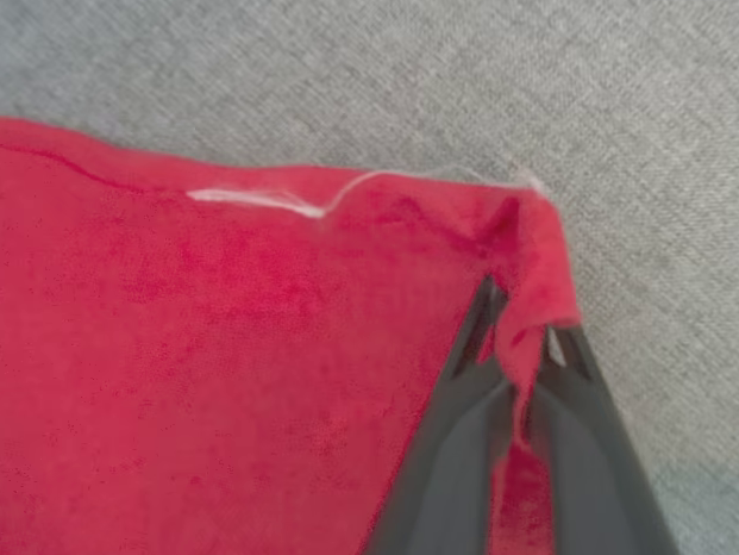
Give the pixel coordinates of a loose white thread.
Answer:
(262, 201)

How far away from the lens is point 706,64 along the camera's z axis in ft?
0.371

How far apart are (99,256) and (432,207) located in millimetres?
69

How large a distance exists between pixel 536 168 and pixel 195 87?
0.074 metres

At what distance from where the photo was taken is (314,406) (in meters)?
0.128

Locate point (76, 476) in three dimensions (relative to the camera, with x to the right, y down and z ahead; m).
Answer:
(-0.059, 0.041, 0.136)

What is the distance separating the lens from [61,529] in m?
0.137

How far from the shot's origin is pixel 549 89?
0.118 metres

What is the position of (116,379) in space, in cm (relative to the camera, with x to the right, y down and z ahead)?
(-5.1, 2.1, 13.4)

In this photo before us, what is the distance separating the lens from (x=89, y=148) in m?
0.133

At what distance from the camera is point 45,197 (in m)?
0.135

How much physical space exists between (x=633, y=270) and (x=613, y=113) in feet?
0.113

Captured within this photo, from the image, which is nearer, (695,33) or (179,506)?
(695,33)

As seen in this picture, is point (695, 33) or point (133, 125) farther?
point (133, 125)

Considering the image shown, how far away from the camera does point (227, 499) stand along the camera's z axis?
13.2 cm

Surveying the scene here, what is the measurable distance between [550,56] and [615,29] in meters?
0.016

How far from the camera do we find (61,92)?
136 millimetres
